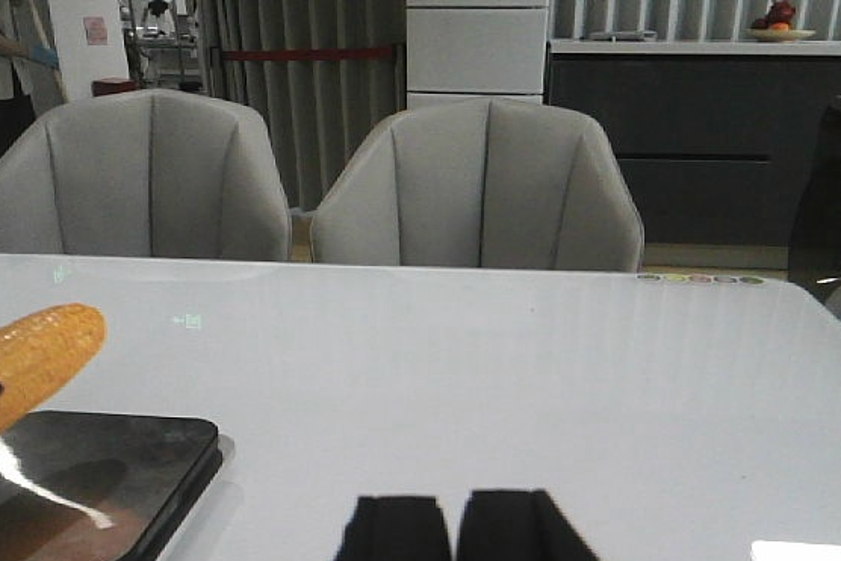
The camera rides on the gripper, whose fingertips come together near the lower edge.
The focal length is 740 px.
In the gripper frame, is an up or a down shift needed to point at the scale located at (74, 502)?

down

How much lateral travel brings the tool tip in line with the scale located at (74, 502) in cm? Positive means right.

-19.0

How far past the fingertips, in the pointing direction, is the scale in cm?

23.3

